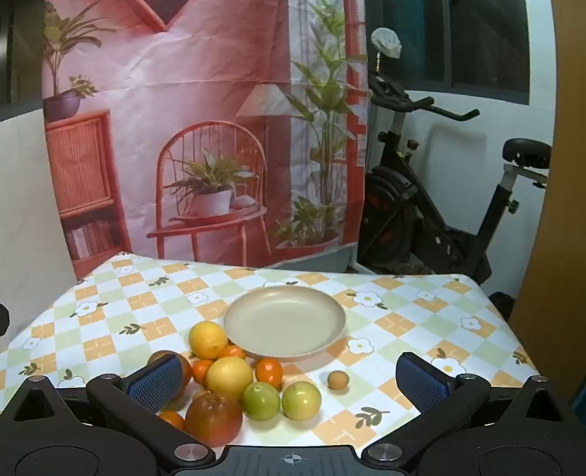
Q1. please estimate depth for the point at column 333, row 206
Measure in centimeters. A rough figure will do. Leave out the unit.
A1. 144

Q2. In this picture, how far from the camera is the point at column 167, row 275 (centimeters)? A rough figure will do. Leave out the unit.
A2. 69

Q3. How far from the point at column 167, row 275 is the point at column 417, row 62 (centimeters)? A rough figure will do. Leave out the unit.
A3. 177

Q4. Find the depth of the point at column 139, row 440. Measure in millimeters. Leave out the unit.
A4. 56

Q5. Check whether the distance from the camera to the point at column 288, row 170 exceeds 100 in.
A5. no

